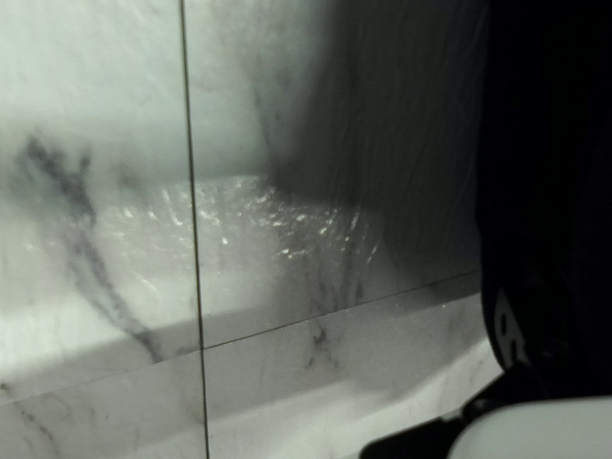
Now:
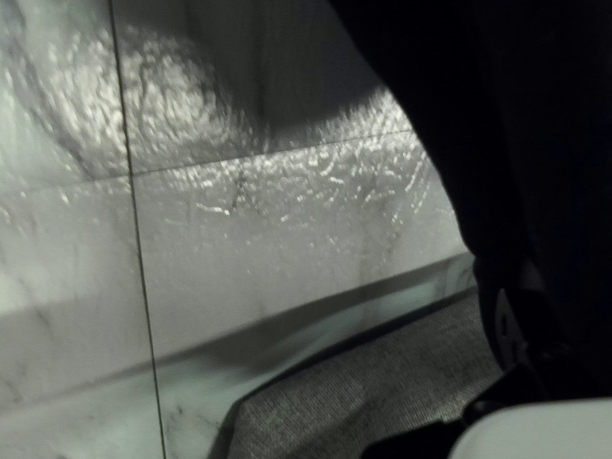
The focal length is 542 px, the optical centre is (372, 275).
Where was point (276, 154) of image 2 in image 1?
[360, 306]
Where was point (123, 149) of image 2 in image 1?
[195, 327]
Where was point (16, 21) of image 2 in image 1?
[85, 215]
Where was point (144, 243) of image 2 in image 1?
[211, 412]
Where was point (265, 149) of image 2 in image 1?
[349, 303]
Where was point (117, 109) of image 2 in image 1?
[191, 291]
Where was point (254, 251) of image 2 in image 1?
[328, 402]
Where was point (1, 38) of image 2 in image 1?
[67, 236]
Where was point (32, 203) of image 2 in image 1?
[92, 393]
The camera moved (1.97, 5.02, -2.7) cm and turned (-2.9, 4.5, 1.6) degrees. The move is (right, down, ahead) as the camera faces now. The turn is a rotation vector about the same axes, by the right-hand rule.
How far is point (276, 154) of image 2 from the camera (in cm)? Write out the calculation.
In image 1: (360, 306)
Lens distortion: small
With the camera's turn undone = (360, 306) rotated by (2.9, -4.5, -1.6) degrees = (318, 280)
Shift in y = 280 − 154 = 126 px
Pixels from centre = 280 − 275 = 5 px
Depth = (focal length × move down − pixels from centre × move ahead) ÷ shift = (542 × 5.02 − 5 × (-2.7)) ÷ 126 = (2720.84 − (-13.5)) ÷ 126 = 2734.34 ÷ 126 = 21.7 cm
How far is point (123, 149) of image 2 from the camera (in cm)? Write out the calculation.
In image 1: (195, 327)
Lens distortion: small
With the camera's turn undone = (195, 327) rotated by (2.9, -4.5, -1.6) degrees = (149, 306)
Shift in y = 306 − 149 = 157 px
Pixels from centre = 306 − 275 = 31 px
Depth = (focal length × move down − pixels from centre × move ahead) ÷ shift = (542 × 5.02 − 31 × (-2.7)) ÷ 157 = (2720.84 − (-83.7)) ÷ 157 = 2804.54 ÷ 157 = 17.9 cm
